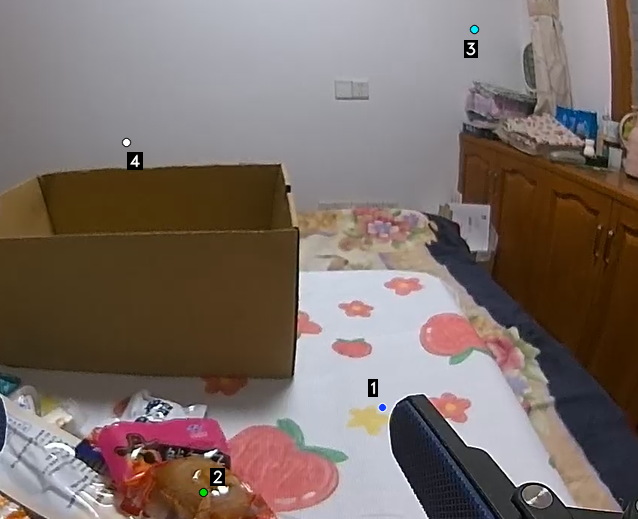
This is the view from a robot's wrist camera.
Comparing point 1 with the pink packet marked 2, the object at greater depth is point 1.
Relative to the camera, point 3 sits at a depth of 6.9 feet.
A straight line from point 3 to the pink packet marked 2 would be 8.1 feet long.
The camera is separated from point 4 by 6.7 feet.
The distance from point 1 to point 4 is 6.8 feet.
